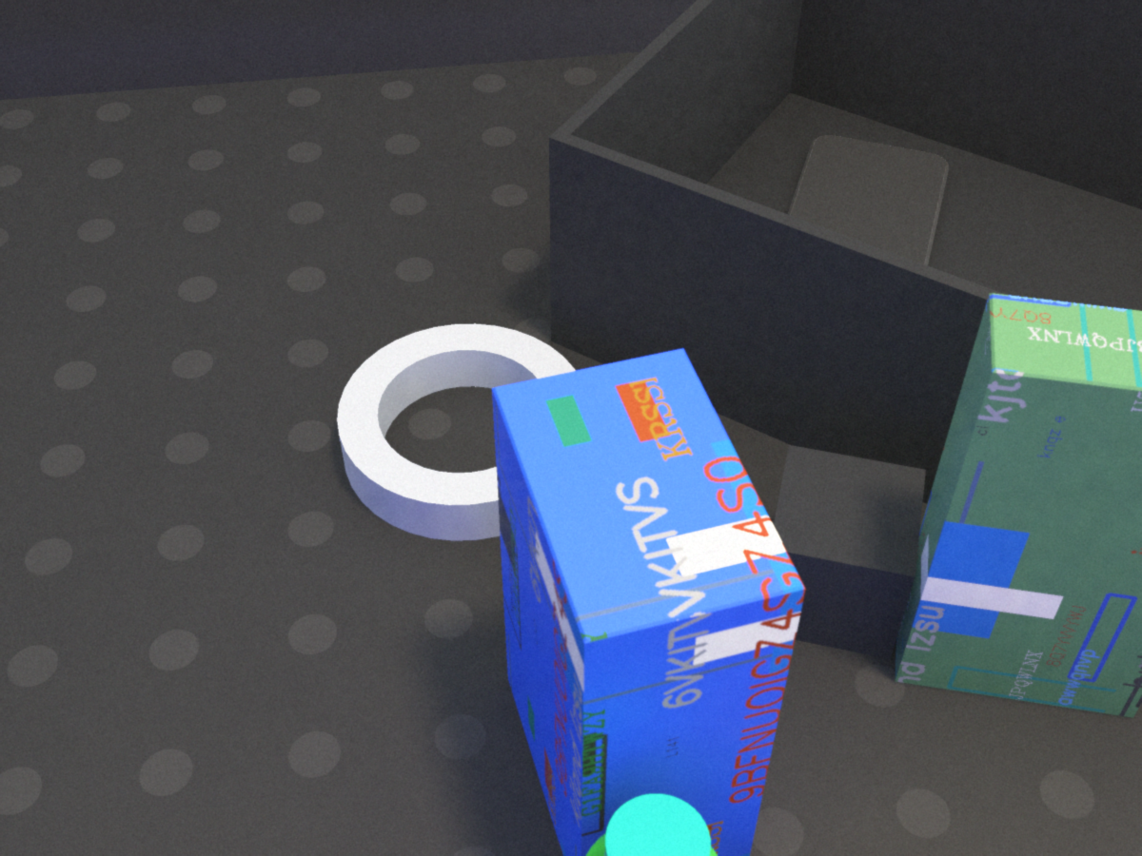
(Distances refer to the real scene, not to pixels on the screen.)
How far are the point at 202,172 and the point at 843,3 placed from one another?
0.368 meters

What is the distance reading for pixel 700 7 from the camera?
0.668m

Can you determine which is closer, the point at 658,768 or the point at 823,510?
the point at 658,768

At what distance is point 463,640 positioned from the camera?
22.17 inches

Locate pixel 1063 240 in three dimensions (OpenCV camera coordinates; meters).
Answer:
(0.259, -0.099, 0.733)

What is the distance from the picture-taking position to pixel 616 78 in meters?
0.626

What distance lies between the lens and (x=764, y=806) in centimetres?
51.3

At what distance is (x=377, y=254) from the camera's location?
0.728m

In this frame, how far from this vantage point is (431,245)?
0.733 m

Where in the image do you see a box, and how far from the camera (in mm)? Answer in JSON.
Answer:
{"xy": [639, 598], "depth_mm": 375}

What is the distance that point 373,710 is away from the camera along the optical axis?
1.775 ft

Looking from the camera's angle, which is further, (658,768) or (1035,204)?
(1035,204)

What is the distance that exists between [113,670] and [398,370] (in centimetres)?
18.0

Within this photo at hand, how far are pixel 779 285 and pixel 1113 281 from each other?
23.3 centimetres

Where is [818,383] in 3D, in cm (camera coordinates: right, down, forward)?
(10.7, -1.9, 60.2)

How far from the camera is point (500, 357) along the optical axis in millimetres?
644

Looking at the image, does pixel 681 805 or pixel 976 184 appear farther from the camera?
pixel 976 184

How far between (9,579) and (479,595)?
197 millimetres
